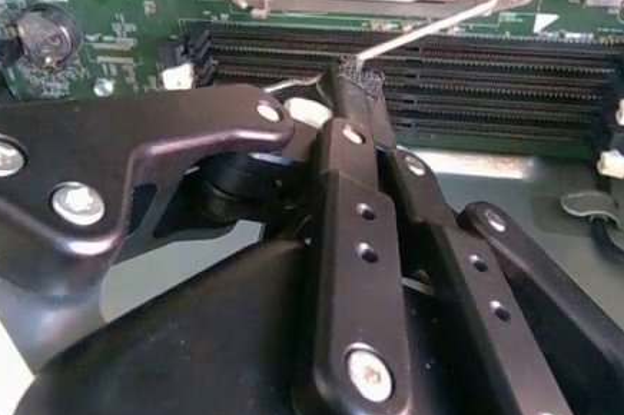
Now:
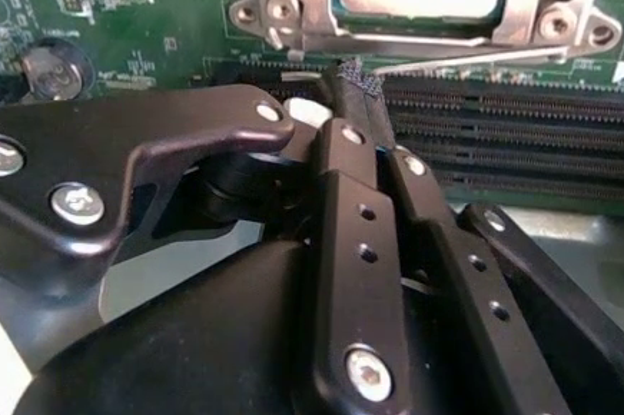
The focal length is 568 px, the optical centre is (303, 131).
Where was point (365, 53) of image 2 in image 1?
[320, 11]
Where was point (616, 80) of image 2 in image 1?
[536, 31]
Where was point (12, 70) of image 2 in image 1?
[7, 35]
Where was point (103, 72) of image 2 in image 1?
[90, 34]
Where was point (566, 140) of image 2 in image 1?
[497, 87]
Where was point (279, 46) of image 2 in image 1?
[244, 6]
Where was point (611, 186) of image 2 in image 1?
[540, 128]
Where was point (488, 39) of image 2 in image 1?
out of view
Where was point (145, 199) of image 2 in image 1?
on the gripper
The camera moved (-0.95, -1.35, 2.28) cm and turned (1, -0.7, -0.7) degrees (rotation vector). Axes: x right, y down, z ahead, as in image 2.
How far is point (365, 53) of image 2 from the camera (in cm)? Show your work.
Same point in image 1: (320, 11)
Lens distortion: small
Corrected for the turn = (320, 11) rotated by (-1, 0.7, 0.7) degrees = (328, 22)
Shift in x = 328 - 365 = -37 px
Pixels from centre = 328 - 303 = 25 px
Depth = (focal length · move right - pixels from centre · move ahead) / shift = (568 · (-0.95) - 25 · 2.28) / (-37) = (-539.6 - 57) / (-37) = -596.6 / (-37) = 16.1 cm
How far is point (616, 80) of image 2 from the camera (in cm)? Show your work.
Same point in image 1: (536, 31)
Lens distortion: small
Corrected for the turn = (536, 31) rotated by (-1, 0.7, 0.7) degrees = (545, 44)
Shift in x = 545 - 616 = -71 px
Pixels from centre = 545 - 303 = 242 px
Depth = (focal length · move right - pixels from centre · move ahead) / shift = (568 · (-0.95) - 242 · 2.28) / (-71) = (-539.6 - 551.76) / (-71) = -1091.36 / (-71) = 15.4 cm
